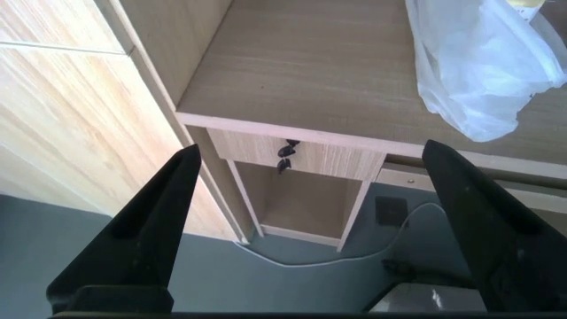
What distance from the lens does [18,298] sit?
1.00m

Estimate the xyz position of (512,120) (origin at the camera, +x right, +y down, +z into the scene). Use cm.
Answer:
(28.6, -5.4, 34.8)

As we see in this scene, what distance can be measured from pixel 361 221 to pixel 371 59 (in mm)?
726

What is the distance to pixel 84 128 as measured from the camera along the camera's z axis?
1.605ft

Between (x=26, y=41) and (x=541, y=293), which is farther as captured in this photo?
(x=26, y=41)

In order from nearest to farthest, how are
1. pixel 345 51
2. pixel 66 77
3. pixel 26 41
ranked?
pixel 26 41, pixel 66 77, pixel 345 51

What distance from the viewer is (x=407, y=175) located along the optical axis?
482 millimetres

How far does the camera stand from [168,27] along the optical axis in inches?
15.12

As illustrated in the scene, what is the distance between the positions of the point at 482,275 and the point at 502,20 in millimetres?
325

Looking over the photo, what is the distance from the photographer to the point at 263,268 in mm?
1004

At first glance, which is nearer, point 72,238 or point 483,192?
point 483,192

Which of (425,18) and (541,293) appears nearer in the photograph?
(541,293)

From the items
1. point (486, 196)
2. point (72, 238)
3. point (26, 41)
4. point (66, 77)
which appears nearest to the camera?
point (486, 196)

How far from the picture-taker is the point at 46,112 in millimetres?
463

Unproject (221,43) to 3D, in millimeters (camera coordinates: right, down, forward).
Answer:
(-105, -213, 505)

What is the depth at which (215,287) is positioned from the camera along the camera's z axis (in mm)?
981

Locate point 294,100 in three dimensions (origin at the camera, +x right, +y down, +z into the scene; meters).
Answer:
(0.020, -0.095, 0.430)

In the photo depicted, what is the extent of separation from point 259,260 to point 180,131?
0.69m

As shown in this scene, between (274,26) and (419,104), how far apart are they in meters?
0.29

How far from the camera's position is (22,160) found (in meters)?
0.68

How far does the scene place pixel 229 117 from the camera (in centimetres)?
41.9

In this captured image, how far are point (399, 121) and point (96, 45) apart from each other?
1.291 ft

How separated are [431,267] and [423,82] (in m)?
0.81
